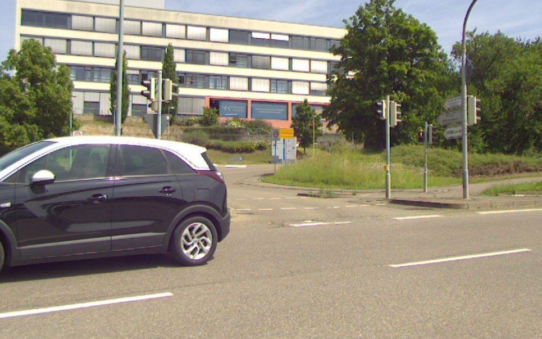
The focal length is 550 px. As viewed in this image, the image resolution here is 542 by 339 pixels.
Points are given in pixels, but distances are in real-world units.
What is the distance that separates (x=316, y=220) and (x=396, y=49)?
34418 mm

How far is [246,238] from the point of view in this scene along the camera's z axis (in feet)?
24.2

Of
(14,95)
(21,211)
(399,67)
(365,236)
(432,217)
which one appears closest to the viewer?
(21,211)

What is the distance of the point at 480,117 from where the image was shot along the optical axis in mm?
43558

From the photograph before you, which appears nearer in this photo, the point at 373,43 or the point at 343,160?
the point at 343,160

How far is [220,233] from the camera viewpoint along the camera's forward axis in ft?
23.5

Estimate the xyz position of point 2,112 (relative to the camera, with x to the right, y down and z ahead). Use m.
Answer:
(-21.12, -4.32, 41.87)

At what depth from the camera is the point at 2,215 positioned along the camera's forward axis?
5.60 m

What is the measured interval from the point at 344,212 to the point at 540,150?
31.7m

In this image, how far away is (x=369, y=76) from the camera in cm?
4508

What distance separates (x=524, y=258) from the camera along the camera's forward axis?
303 inches

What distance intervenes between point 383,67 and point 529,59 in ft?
38.1

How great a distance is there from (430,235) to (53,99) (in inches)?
1607

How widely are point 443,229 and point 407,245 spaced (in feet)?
7.25

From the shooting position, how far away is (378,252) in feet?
26.3

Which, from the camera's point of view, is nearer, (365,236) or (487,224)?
(365,236)

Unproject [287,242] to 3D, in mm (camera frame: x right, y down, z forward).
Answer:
(242, 1063, 8597)

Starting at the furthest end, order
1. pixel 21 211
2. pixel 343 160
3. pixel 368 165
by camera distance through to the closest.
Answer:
pixel 343 160
pixel 368 165
pixel 21 211

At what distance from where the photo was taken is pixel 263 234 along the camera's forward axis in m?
9.32

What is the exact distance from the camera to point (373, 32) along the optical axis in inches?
1714

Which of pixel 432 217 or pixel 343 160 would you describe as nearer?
pixel 432 217

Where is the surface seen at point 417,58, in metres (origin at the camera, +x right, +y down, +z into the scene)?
(11.15, -8.21, 42.95)

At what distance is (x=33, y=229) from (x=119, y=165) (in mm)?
1768
